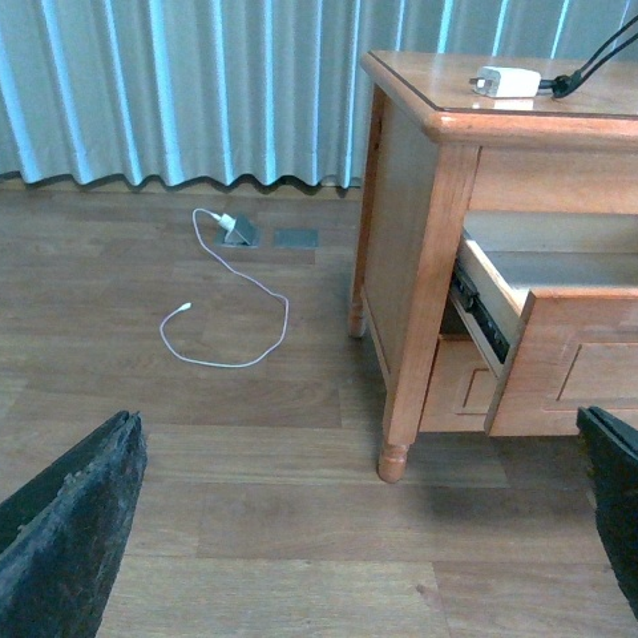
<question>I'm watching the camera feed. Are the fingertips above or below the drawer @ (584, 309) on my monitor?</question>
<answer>below</answer>
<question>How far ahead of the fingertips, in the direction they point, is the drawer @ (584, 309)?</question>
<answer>about 10.4 inches</answer>
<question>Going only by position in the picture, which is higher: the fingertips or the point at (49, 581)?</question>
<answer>the fingertips</answer>
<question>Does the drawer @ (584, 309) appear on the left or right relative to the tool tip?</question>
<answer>right</answer>
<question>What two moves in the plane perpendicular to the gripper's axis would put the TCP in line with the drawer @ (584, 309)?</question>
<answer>right by 7.9 inches; down by 4.5 inches</answer>
